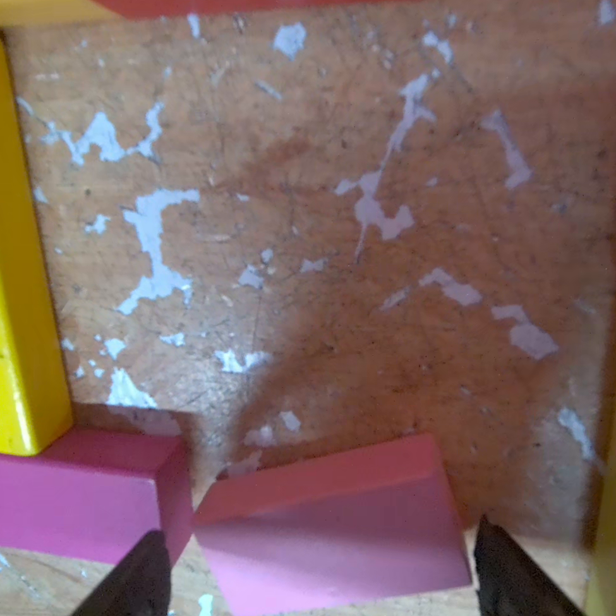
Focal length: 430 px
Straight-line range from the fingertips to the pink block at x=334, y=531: 0.2 inches.
